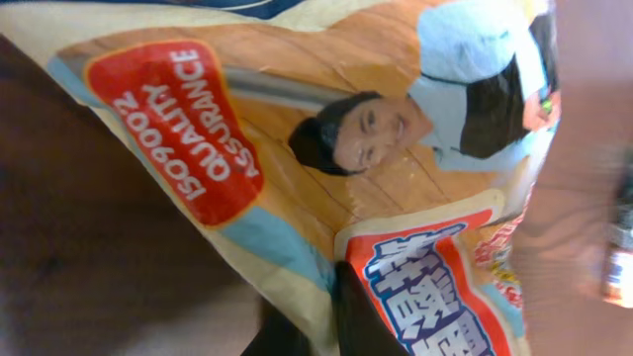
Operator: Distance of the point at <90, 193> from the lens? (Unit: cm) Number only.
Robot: 7.6
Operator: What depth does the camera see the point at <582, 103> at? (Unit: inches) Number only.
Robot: 10.1
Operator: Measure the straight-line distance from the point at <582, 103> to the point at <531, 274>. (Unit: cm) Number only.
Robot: 14.3
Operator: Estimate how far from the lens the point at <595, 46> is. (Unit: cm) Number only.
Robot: 25.8
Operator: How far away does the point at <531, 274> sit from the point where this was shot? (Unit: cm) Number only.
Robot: 24.1
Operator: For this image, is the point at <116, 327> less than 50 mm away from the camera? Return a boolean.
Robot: false
